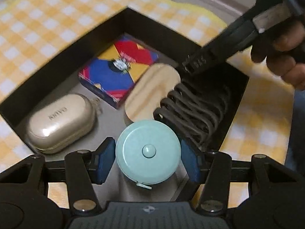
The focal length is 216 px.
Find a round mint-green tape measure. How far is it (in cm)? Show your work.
Pixel: (149, 141)
Edges: (139, 120), (156, 184)
Size in the image = √((156 − 139)² + (184 − 120)²) = 66 px
Real size ≈ 4.4 cm
Depth = focal length × real size / size in the image = 216 × 4.4 / 66 = 14.4 cm
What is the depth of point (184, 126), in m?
0.195
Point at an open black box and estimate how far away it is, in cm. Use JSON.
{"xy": [62, 54], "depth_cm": 20.8}
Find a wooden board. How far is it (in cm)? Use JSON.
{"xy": [151, 89], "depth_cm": 24.9}
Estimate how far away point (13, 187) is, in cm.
6.3
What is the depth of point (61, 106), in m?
0.200
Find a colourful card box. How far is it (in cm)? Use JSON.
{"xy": [117, 69], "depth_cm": 26.1}
